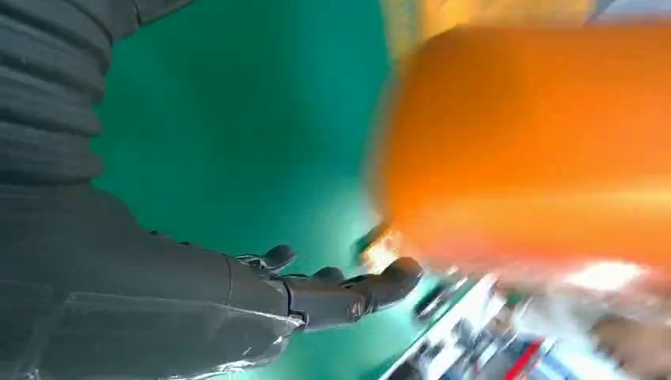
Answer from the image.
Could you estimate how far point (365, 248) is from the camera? roughly 45.0 centimeters
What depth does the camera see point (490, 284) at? roughly 81.1 centimeters
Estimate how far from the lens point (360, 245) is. roughly 44.4 centimeters
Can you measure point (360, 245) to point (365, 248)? roughly 1.0 centimeters
